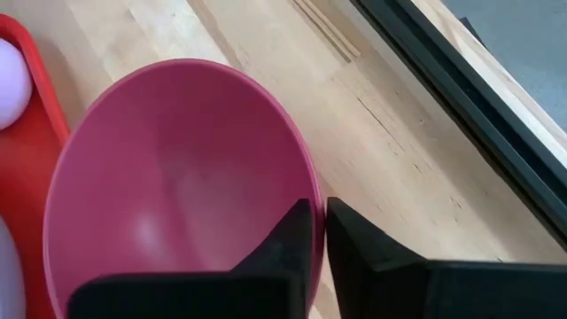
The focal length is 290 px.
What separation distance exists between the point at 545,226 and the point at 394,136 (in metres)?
0.098

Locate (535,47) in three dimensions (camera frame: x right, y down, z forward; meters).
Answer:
(0.820, -0.377, 0.940)

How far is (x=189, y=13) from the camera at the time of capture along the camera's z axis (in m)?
0.228

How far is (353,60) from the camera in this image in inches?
7.75

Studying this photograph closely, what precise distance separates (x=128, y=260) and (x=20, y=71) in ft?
0.648

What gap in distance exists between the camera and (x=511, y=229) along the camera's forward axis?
166mm

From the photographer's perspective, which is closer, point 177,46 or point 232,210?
point 232,210

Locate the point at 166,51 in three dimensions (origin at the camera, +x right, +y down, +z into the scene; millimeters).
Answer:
(-98, -87, 228)

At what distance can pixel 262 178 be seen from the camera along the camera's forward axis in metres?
0.141

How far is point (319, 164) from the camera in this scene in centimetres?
19.3

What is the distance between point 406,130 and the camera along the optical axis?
18.5cm

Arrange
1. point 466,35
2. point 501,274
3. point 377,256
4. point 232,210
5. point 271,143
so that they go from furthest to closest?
point 466,35 > point 232,210 > point 271,143 > point 377,256 > point 501,274

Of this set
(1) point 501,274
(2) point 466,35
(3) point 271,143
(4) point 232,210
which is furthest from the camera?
(2) point 466,35

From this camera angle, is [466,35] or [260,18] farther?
[260,18]

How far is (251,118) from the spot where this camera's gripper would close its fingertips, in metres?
0.051

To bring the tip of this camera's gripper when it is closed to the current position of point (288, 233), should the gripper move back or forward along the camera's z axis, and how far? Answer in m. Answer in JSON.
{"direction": "back", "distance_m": 0.036}

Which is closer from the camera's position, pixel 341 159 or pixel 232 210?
pixel 232 210

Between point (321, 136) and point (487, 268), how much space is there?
16.4 cm

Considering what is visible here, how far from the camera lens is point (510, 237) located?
16.6cm

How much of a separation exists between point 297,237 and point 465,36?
17.6cm

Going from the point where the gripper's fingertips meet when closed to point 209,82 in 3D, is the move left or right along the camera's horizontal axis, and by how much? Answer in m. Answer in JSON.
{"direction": "left", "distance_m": 0.046}

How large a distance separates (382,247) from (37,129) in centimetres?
29.5

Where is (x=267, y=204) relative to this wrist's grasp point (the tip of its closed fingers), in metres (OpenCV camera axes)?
(-0.021, 0.003, 0.032)

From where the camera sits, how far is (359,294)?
0.212 ft

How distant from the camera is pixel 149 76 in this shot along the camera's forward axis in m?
0.132

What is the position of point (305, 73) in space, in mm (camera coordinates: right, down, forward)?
(12, -62, 203)

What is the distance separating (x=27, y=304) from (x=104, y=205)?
15.6 centimetres
